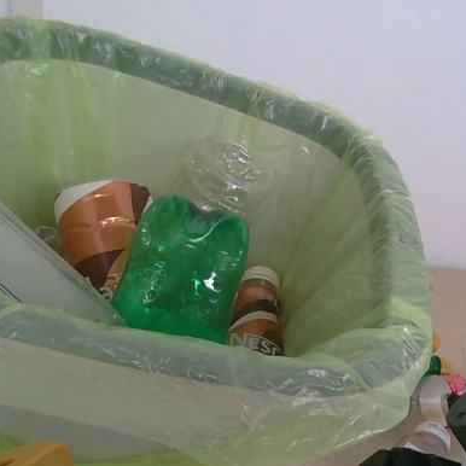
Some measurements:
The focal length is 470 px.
- If the brown-labelled bottle located at (255, 328) were shoved straight away from the green bottle located at (180, 280), which way would it slide in the camera's view, right or left?
A) left
B) right
- B
- Seen from behind a backlit sign showing this photo, does the green bottle located at (180, 280) appear to the right or left of the brown-labelled bottle located at (255, 328)?
A) left
B) right
- B
- Would pulling the bin located at (35, 108) to the right bring it closer to the centre of the photo?
A) yes
B) no
- A
